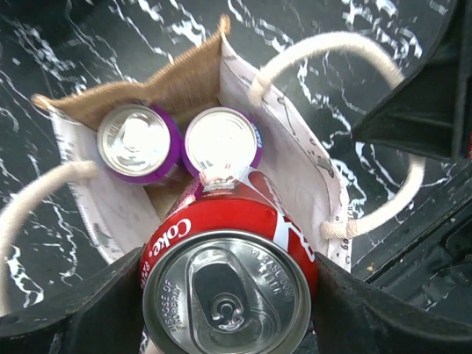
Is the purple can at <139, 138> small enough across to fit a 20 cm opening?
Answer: yep
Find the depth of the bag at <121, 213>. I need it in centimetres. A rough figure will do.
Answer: 29 cm
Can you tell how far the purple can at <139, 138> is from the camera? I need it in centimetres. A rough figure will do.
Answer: 26 cm
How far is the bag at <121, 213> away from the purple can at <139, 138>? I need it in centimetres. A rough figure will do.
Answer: 7 cm
